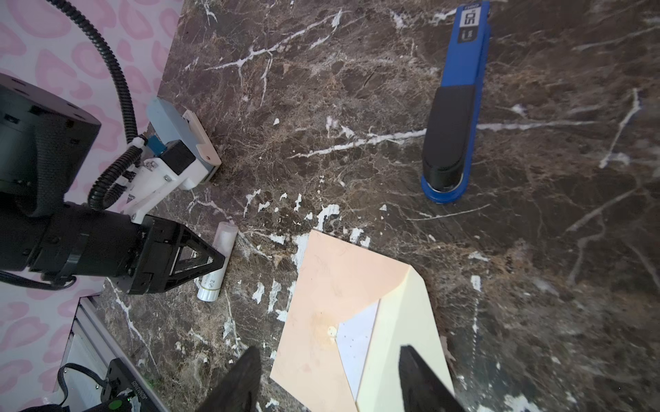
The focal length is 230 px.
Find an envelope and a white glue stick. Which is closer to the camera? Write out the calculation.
Envelope: at (361, 311), depth ≈ 22.3 cm
White glue stick: at (228, 229), depth ≈ 31.6 cm
Compare the depths: 22.3 < 31.6
Closer to the camera: envelope
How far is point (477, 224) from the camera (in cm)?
19.1
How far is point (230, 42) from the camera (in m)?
0.40
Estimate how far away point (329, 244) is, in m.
0.25
